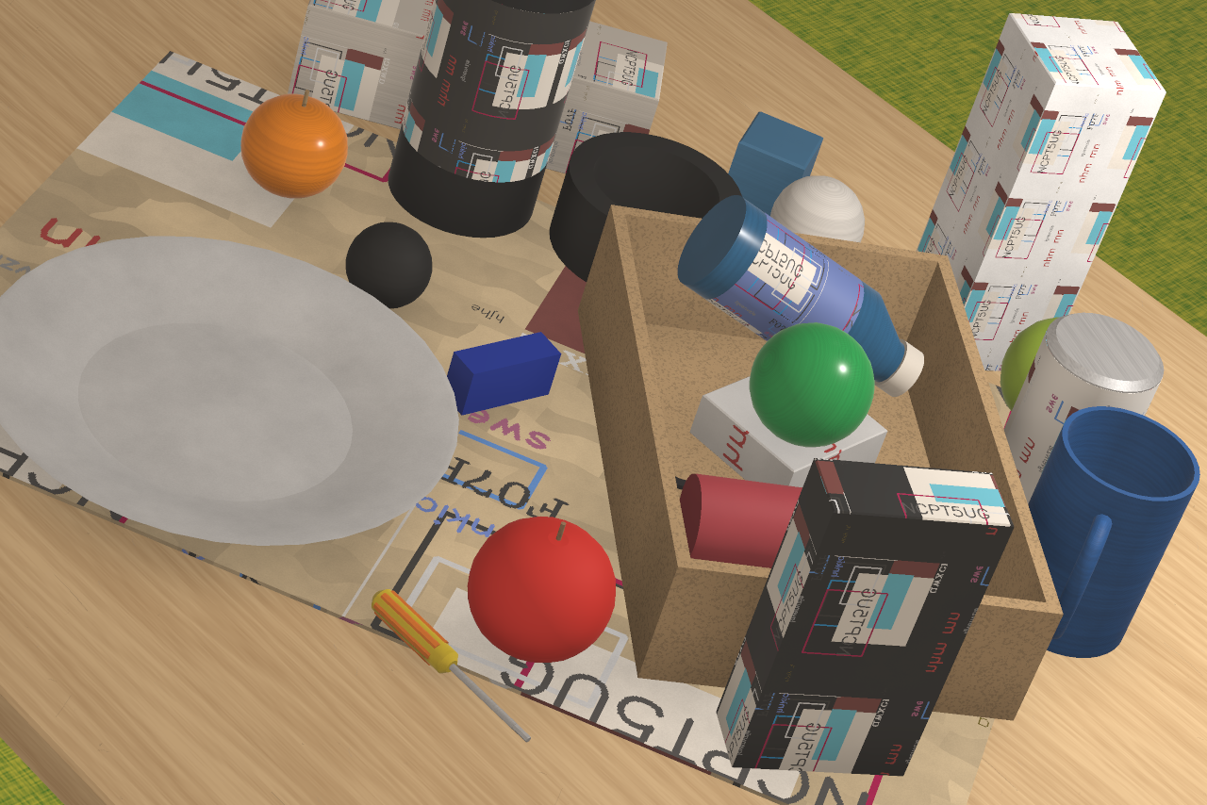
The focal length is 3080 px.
- Can you measure the block at (772,159) to the bottle at (790,287)? No need to be exact.
- The vector from the block at (772,159) to the bottle at (790,287) has a length of 0.2 m.
- What's the distance to point (289,517) from the camera position? No need to be exact.
- The depth of point (289,517) is 1.5 m.
- is the bottle at (790,287) behind the box at (862,616) depth-wise
Answer yes or no.
- Yes
- Which has the larger depth value, the cylinder at (735,518) or the block at (772,159)?
- Between the cylinder at (735,518) and the block at (772,159), the more distant from the lens is the block.
- Give the depth of point (876,69) relative to the camera. No need to be exact.
- The camera is separated from point (876,69) by 3.6 m.
- When you look at this photo, can you tell me which of the two, point (705,178) or point (859,532), is positioned farther away from the camera that took it?
- Checking point (705,178) against point (859,532), the farther from the camera turns out to be point (705,178).
